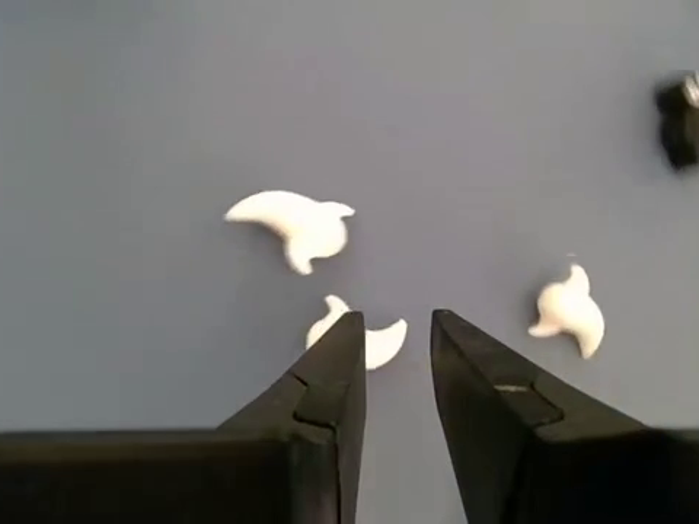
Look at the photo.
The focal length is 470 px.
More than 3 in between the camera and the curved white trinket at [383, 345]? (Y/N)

Y

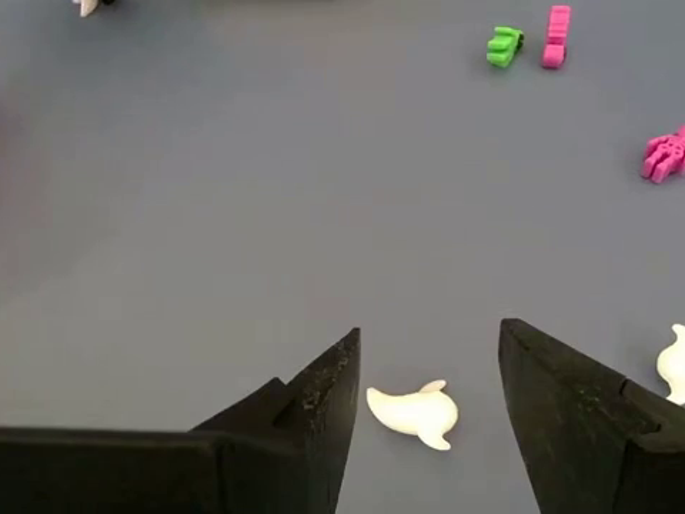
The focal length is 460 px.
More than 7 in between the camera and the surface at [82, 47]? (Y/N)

Y

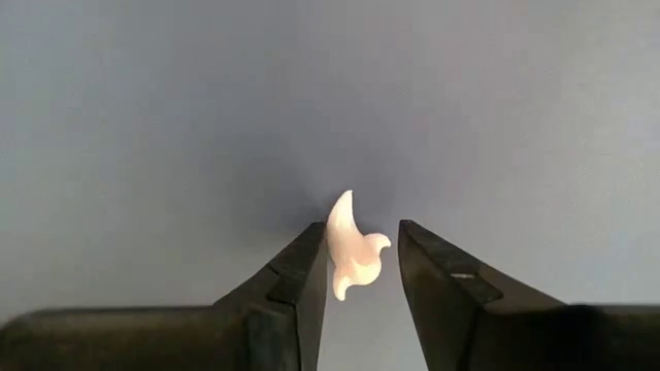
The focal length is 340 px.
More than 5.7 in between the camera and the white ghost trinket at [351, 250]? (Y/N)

N

